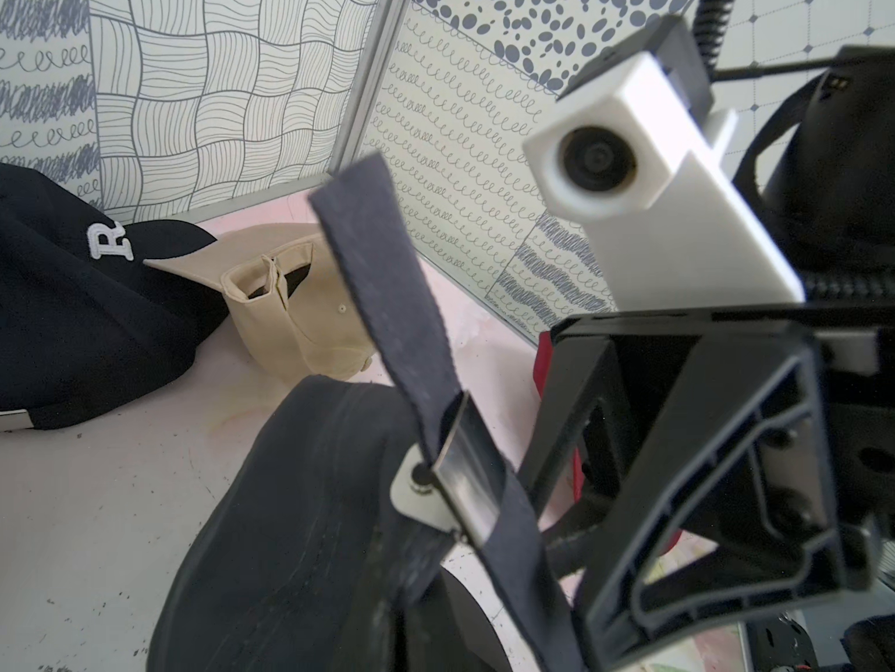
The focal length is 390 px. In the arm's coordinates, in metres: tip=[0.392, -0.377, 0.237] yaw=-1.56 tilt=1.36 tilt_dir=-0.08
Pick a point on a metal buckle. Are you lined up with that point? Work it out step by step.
Metal buckle: pixel (465, 463)
Spot straight below the gripper: (400, 534)
Gap right in the picture ≈ -0.002 m
Gap up in the picture ≈ -0.003 m
Picture right, in the arm's axes = (cos(yaw), sin(yaw)) = (cos(-1.56), sin(-1.56)) = (0.011, -1.000)
Picture up, in the arm's axes = (-sin(yaw), cos(yaw)) = (1.000, 0.011)
Move = gap right × picture right + gap up × picture up = -0.002 × (0.011, -1.000) + (-0.003) × (1.000, 0.011) = (-0.003, 0.002) m
Goal = tip + move = (0.392, -0.377) + (-0.003, 0.002) = (0.389, -0.375) m
Length of the move = √((-0.003)² + 0.002²) = 0.004 m
Lined up (within 0.02 m)? 0.004 < 0.02, so yes
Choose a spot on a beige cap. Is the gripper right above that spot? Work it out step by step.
Beige cap: pixel (284, 300)
Spot straight below the gripper: (400, 534)
Gap right in the picture ≈ -0.049 m
Gap up in the picture ≈ 0.174 m
Picture right, in the arm's axes = (cos(yaw), sin(yaw)) = (cos(-1.56), sin(-1.56)) = (0.011, -1.000)
Picture up, in the arm's axes = (-sin(yaw), cos(yaw)) = (1.000, 0.011)
Move = gap right × picture right + gap up × picture up = -0.049 × (0.011, -1.000) + 0.174 × (1.000, 0.011) = (0.173, 0.051) m
Goal = tip + move = (0.392, -0.377) + (0.173, 0.051) = (0.565, -0.326) m
Length of the move = √(0.173² + 0.051²) = 0.180 m
Lined up (within 0.02 m)? 0.180 ≥ 0.02, so no
